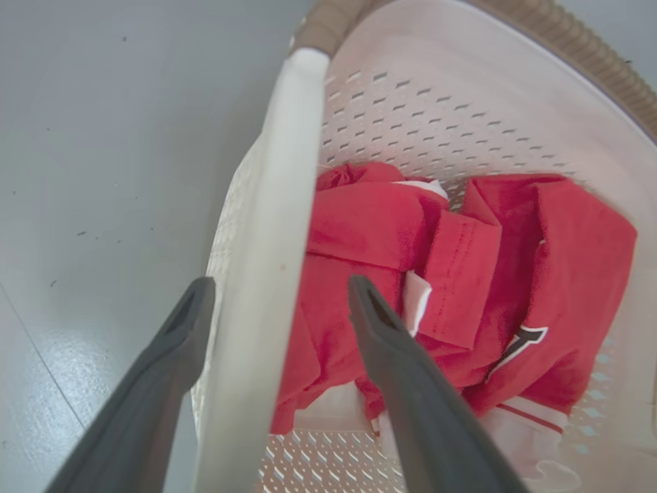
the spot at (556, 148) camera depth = 19 centimeters
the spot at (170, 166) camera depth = 21 centimeters
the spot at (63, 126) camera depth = 19 centimeters
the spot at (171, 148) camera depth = 21 centimeters
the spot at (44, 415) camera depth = 16 centimeters
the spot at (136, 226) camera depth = 20 centimeters
